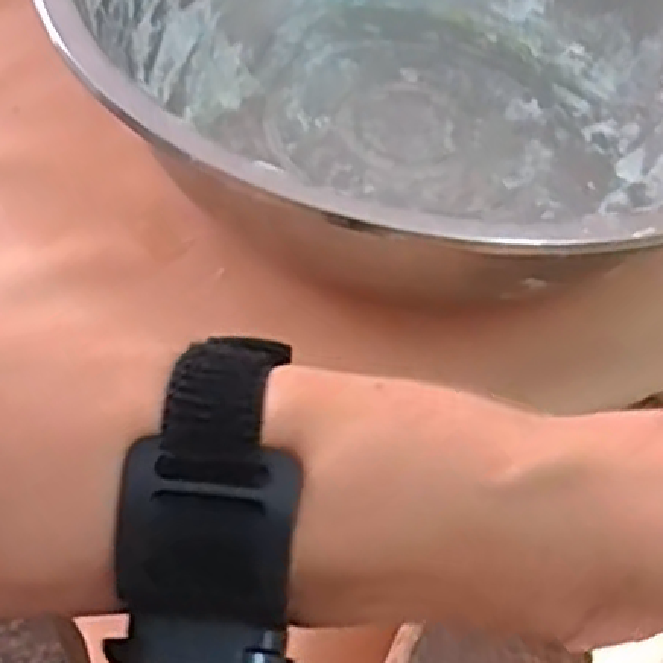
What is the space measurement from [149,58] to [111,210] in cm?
9.2

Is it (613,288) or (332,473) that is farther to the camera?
(613,288)

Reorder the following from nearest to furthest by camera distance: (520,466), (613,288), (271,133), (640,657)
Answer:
1. (520,466)
2. (640,657)
3. (613,288)
4. (271,133)

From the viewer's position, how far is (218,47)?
0.512 meters

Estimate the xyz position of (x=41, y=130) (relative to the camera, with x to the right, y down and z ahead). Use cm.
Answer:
(-14.1, -9.8, 45.3)

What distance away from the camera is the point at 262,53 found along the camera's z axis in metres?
0.516

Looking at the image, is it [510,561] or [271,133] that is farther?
[271,133]

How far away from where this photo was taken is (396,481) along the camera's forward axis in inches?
7.61

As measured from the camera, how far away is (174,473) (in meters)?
0.193

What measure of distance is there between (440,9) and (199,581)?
438mm

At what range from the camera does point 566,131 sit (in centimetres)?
50.1

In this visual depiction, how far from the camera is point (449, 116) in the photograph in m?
0.499

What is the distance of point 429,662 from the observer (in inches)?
11.41

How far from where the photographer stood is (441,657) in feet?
0.956

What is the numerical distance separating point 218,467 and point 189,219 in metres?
0.257

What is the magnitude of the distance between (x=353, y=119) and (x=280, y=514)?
0.332 metres

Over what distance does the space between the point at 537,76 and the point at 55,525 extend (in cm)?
41.5

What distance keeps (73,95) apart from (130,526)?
318 mm

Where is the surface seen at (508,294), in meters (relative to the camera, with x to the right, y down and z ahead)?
(0.067, -0.015, 0.370)

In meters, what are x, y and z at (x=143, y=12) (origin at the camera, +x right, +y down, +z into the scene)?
(-0.096, -0.163, 0.475)

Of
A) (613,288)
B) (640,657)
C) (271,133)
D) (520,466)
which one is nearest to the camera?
(520,466)

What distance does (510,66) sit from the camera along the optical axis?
1.735 feet

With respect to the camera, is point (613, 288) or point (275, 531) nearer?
point (275, 531)
